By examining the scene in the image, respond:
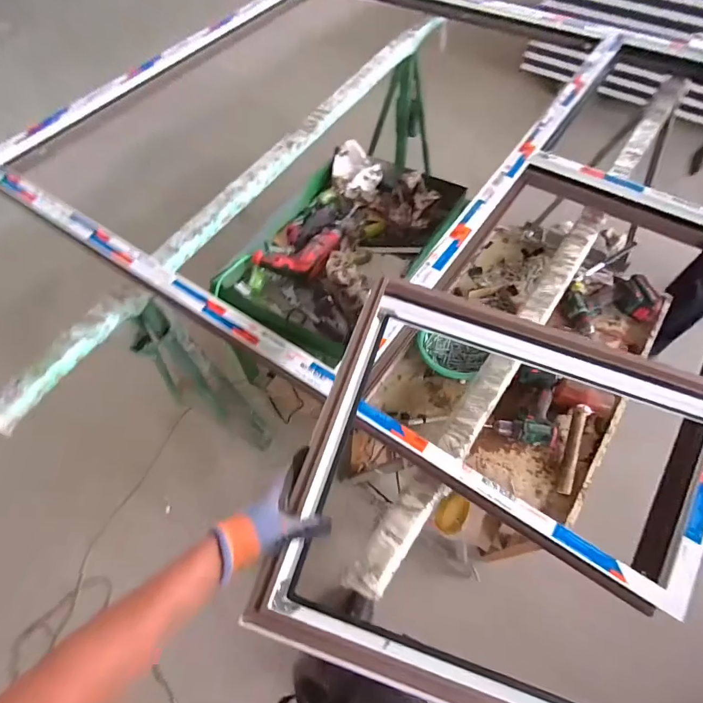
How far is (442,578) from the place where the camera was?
1376 mm

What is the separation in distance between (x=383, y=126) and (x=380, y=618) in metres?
2.053

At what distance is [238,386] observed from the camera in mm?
1602

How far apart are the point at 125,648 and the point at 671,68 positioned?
211.3cm

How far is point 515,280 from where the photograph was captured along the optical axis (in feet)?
4.214

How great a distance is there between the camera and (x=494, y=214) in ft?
3.459

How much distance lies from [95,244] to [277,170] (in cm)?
56.5

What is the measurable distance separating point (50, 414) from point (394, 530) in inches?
64.02

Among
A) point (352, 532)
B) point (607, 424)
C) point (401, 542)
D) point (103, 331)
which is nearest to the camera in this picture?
point (401, 542)

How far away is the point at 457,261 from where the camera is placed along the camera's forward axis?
950 mm

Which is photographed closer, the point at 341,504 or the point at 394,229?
the point at 394,229

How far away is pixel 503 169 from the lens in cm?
107.1

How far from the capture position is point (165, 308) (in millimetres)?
1023

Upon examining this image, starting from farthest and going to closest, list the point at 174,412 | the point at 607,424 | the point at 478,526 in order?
the point at 174,412, the point at 478,526, the point at 607,424

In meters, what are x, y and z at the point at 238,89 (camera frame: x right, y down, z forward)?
(-0.638, -1.450, 2.334)

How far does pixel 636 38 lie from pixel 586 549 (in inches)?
69.01

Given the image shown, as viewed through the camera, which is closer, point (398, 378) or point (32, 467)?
point (398, 378)

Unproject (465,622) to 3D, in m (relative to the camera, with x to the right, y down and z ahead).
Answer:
(0.385, 0.930, 1.305)

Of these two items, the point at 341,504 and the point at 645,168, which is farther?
the point at 645,168

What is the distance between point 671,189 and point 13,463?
2751 mm

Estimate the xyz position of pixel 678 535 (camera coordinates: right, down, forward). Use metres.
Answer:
(0.507, 0.289, 0.618)

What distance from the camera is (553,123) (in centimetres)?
118.5

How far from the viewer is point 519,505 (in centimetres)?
63.1
